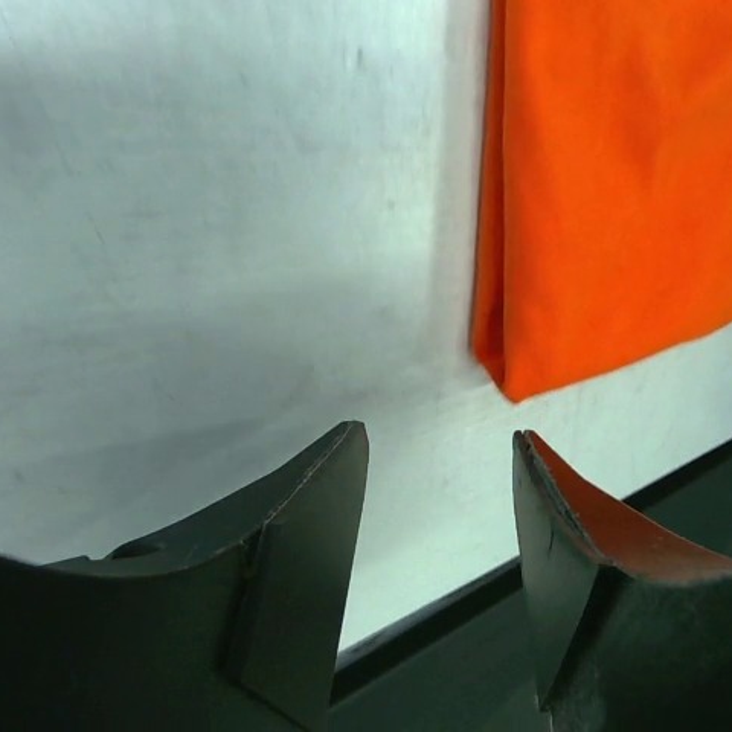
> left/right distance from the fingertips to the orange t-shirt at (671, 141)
7.4cm to the right
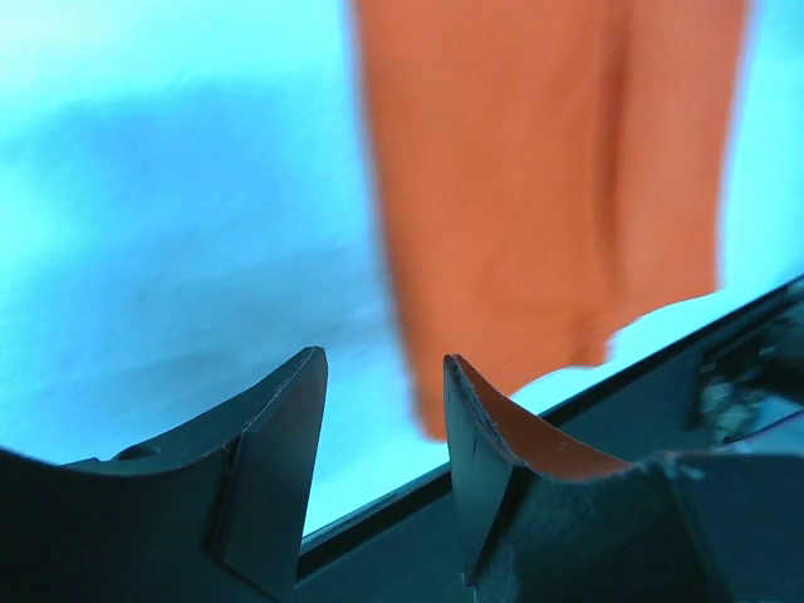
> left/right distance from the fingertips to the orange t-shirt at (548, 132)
6.5cm to the right
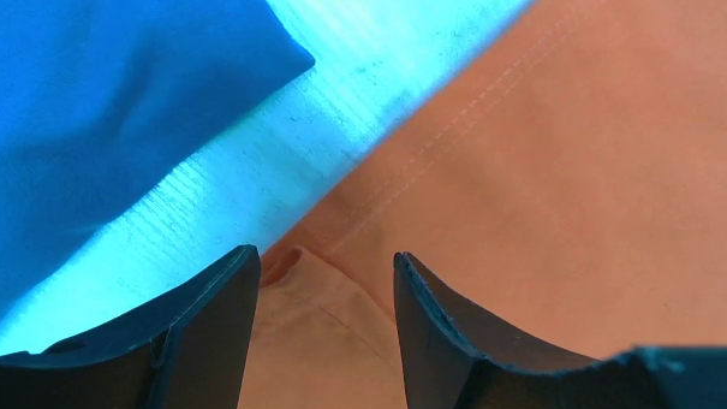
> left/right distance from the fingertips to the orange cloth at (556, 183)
8.6cm to the right
